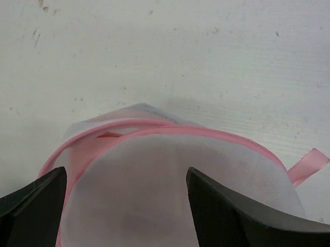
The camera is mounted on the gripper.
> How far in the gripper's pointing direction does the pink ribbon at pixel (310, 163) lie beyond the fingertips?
5.5cm
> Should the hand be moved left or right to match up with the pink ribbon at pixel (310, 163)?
right
